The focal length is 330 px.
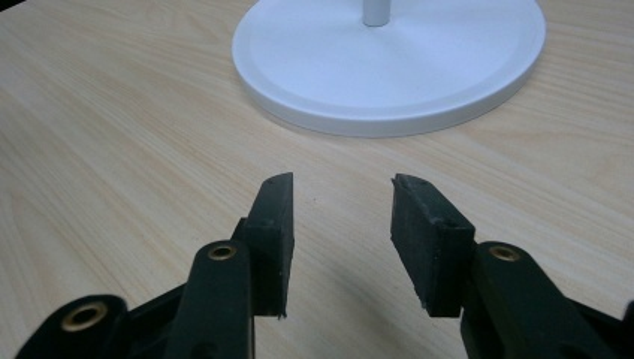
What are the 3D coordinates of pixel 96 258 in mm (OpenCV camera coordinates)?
(-105, 38, 154)

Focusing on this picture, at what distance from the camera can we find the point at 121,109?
0.223m

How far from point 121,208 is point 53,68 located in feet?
0.629

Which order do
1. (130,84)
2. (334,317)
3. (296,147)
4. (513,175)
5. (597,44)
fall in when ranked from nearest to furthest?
(334,317), (513,175), (296,147), (597,44), (130,84)

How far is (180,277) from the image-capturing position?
142 mm

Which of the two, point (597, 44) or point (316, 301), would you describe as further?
point (597, 44)

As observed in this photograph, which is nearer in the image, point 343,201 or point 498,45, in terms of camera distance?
point 343,201

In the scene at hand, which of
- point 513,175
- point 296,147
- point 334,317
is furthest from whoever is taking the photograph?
point 296,147

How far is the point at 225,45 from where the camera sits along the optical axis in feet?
0.843

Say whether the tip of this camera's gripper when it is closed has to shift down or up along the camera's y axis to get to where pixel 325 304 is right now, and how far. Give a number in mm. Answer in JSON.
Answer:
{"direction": "down", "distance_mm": 43}

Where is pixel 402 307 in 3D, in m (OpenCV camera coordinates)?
(0.033, 0.049, 0.123)

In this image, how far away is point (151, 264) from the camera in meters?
0.148

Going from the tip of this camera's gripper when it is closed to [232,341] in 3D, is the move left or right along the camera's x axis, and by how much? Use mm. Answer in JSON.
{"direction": "left", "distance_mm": 21}

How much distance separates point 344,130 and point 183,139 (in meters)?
0.098

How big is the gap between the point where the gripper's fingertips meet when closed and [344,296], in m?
0.043

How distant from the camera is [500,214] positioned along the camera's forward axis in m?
0.141

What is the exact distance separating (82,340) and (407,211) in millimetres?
74

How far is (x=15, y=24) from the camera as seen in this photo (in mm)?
338

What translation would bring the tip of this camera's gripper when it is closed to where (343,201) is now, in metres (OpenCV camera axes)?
(0.004, 0.004, 0.043)

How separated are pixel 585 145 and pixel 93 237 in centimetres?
24.7

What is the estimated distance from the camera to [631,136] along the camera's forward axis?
0.513ft

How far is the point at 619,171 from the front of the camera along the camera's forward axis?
146 mm

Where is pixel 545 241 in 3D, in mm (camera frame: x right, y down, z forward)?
(93, 25, 131)

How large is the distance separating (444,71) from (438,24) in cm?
5.2

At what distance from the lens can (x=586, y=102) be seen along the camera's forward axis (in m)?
0.173

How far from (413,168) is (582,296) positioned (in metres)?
0.082
